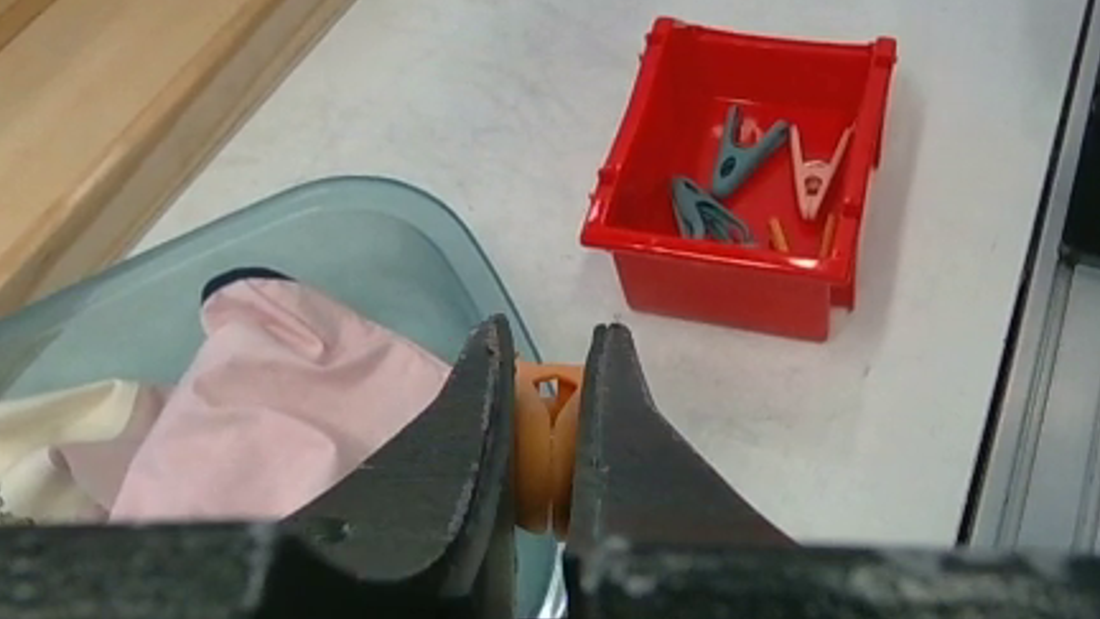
Determine the physical width of the red tray at (818, 85). Round it. Answer: Around 12 centimeters across.
Say the depth of the orange clothespin at (810, 174). Round it. Answer: Estimated at 52 centimeters.
